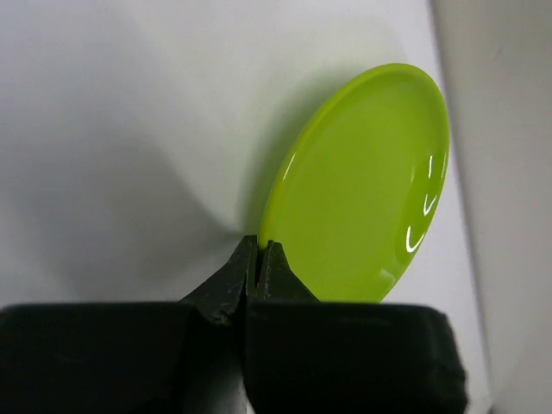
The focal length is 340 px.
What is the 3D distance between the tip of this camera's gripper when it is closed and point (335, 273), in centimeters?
7.1

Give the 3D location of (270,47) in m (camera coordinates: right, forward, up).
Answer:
(-0.002, 0.143, 0.069)

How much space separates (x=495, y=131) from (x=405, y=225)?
0.331 feet

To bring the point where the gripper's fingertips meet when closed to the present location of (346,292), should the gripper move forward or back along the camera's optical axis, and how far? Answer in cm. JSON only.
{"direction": "forward", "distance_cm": 6.3}

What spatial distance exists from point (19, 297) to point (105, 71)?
7.7 centimetres

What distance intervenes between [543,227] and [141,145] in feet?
1.04

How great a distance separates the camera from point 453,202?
0.30 m

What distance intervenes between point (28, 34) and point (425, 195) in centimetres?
22.8

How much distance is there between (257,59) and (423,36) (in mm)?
131

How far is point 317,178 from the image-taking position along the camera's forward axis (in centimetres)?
17.2

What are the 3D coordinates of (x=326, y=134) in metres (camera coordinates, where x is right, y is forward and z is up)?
(0.025, 0.166, 0.037)

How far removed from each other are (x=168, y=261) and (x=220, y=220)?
1.09 inches

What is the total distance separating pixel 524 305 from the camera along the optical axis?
377mm

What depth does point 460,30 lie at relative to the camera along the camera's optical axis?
21.4 cm

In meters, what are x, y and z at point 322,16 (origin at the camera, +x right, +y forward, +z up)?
(0.022, 0.157, 0.090)

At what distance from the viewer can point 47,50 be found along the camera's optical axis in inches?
3.78

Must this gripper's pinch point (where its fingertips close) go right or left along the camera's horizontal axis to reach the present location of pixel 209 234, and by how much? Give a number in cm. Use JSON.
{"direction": "left", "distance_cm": 2.3}

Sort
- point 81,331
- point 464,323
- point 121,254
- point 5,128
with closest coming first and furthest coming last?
point 81,331
point 5,128
point 121,254
point 464,323

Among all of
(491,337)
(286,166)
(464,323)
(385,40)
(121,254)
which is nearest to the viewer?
(121,254)

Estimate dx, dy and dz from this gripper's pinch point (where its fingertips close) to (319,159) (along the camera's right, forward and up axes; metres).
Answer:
(0.028, 0.019, 0.042)

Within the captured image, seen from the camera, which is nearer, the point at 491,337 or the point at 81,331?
the point at 81,331

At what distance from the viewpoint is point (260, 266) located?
12.2 centimetres

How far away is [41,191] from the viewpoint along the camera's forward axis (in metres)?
0.10

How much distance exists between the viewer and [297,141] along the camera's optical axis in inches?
5.99

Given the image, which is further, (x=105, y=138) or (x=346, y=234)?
(x=346, y=234)

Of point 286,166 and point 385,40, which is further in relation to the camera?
point 385,40

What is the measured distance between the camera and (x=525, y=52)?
0.652ft
